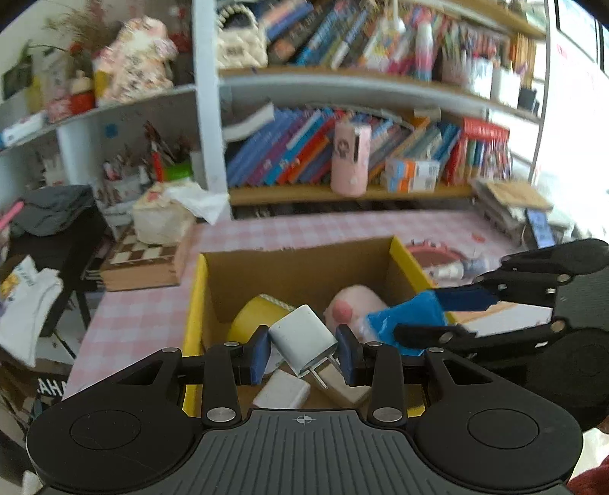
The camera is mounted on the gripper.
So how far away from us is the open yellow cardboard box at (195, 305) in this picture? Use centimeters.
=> The open yellow cardboard box at (195, 305) sits about 24.8 cm away.
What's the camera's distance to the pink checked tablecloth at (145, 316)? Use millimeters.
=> 379 mm, roughly.
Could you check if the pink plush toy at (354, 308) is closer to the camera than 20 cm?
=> nope
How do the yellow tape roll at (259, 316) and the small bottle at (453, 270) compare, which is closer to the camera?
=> Going with the yellow tape roll.
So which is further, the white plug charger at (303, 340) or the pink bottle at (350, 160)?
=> The pink bottle lies farther out.
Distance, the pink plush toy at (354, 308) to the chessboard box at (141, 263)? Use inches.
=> It comes to 13.4 in.
